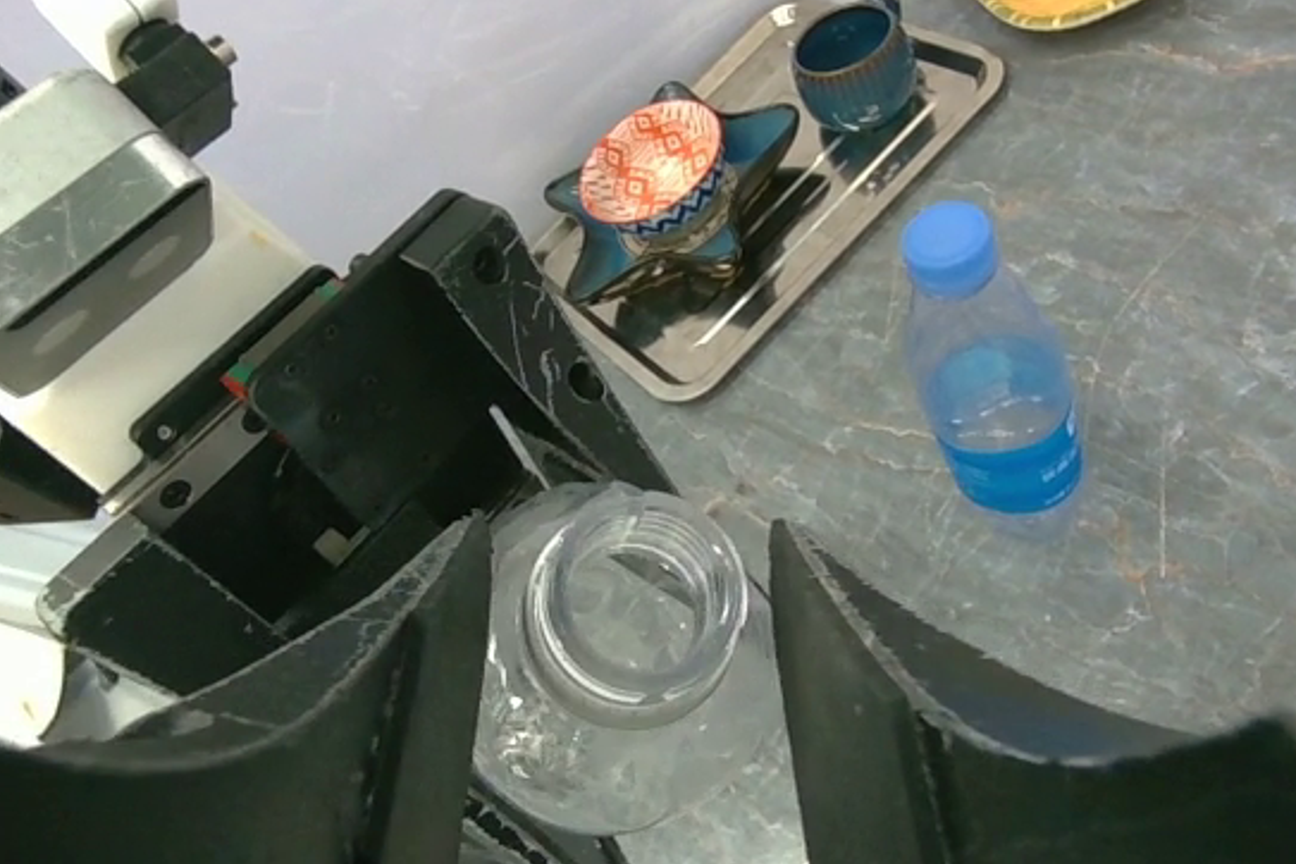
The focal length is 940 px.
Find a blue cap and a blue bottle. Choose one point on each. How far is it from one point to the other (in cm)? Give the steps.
Blue cap: at (948, 244), depth ≈ 33.6 cm
Blue bottle: at (986, 356), depth ≈ 37.1 cm
Difference in the image plane ≈ 4.7 cm
Depth difference = 37.1 - 33.6 = 3.5 cm
Total distance = √(difference in the image plane² + depth difference²) = √(4.7² + 3.5²) = 5.9 cm
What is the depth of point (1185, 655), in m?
0.432
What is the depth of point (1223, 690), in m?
0.418
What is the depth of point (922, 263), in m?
0.339
